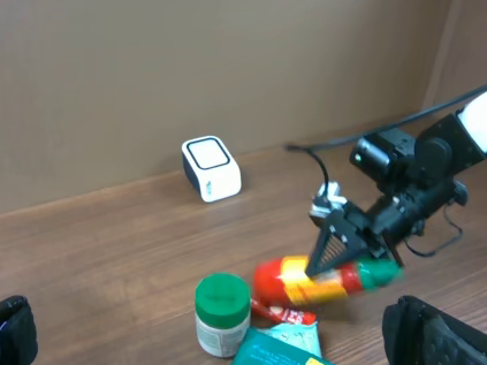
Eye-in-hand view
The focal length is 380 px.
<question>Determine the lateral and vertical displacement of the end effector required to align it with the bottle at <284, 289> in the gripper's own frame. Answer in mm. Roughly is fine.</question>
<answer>Right 89 millimeters and down 259 millimeters</answer>
